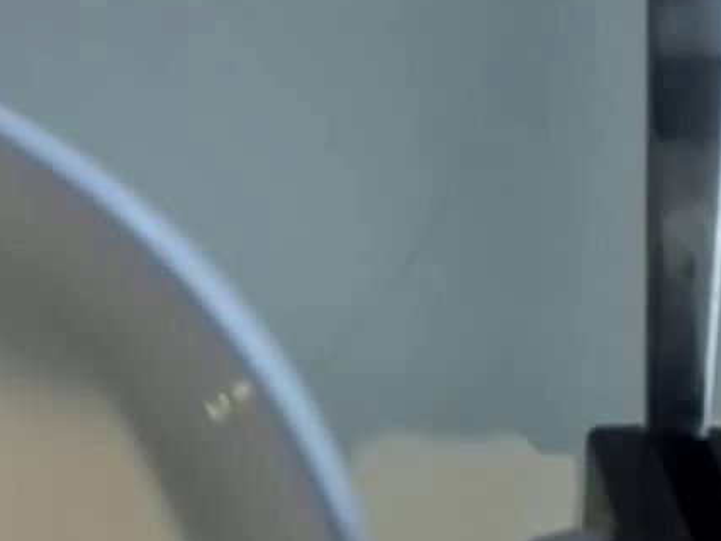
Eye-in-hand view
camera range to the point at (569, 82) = 18.5 centimetres.
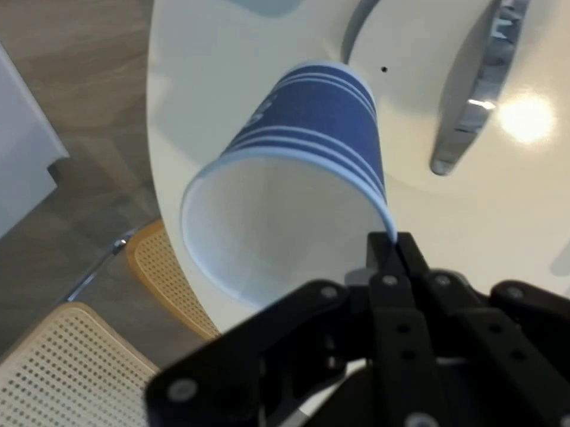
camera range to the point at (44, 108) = 131.7 centimetres.
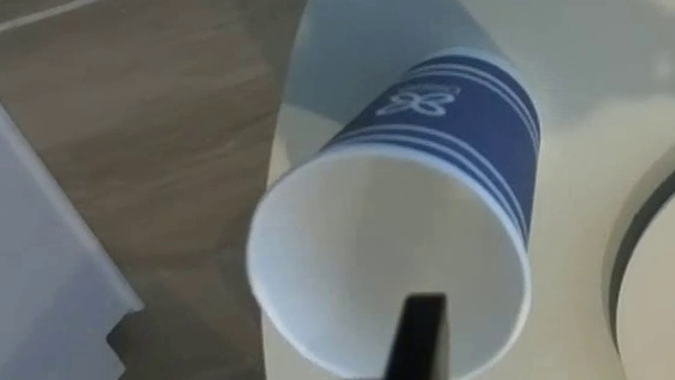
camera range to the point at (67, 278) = 147.5 centimetres.
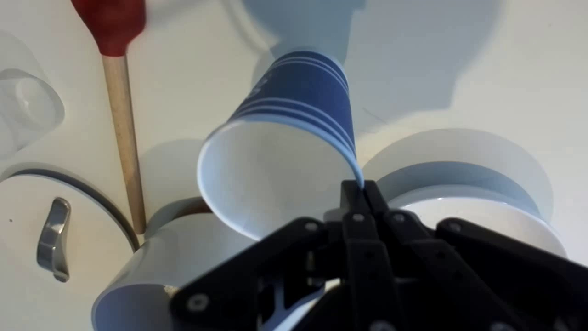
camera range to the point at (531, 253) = 10.5 centimetres.
